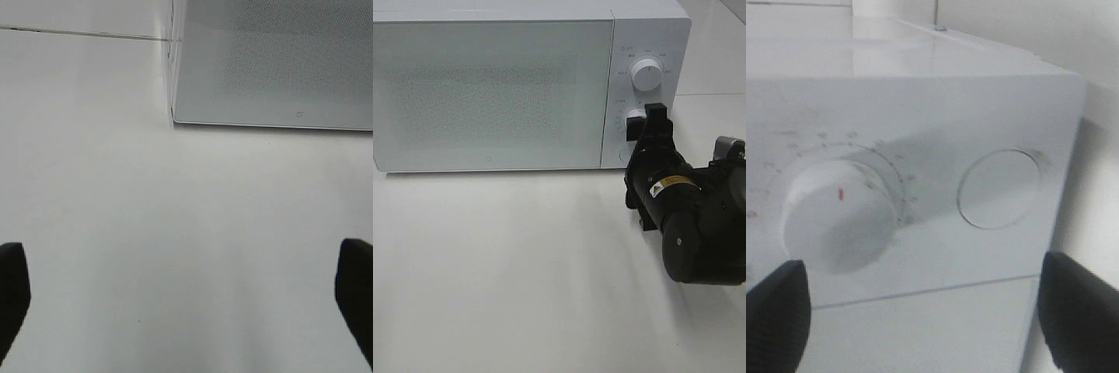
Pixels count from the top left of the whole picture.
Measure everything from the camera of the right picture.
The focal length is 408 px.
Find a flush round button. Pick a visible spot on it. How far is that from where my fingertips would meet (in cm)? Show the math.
Where the fingertips would meet: at (917, 286), depth ≈ 12.0 cm
Flush round button: at (999, 188), depth ≈ 15.7 cm
Ahead = object depth - fingertip depth = 15.7 - 12.0 = 3.7 cm
Right of the fingertips ≈ 3.1 cm
Down from the fingertips ≈ -2.8 cm
Straight-line distance = √(ahead² + right² + down²) = √(3.7² + 3.1² + (-2.8)²) = 5.6 cm
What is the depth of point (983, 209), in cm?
15.9
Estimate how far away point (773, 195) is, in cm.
13.6
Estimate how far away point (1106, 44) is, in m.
0.162
